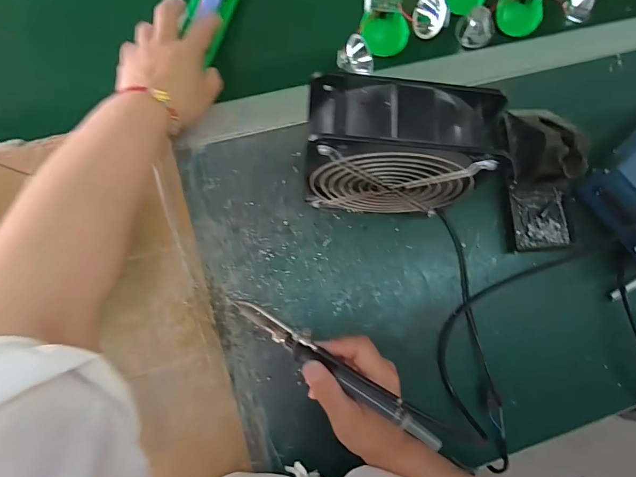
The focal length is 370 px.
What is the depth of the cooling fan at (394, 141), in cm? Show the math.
Edges: (305, 157), (509, 157)
Real size ≈ 18.1 cm
Size in the image = 509 - 305 = 204 px
Distance = focal length × real size / size in the image = 370 × 18.1 / 204 = 32.8 cm
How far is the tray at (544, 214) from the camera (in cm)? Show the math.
Edges: (541, 184), (541, 250)
Real size ≈ 7.5 cm
Size in the image = 250 - 184 = 66 px
Distance = focal length × real size / size in the image = 370 × 7.5 / 66 = 42.0 cm
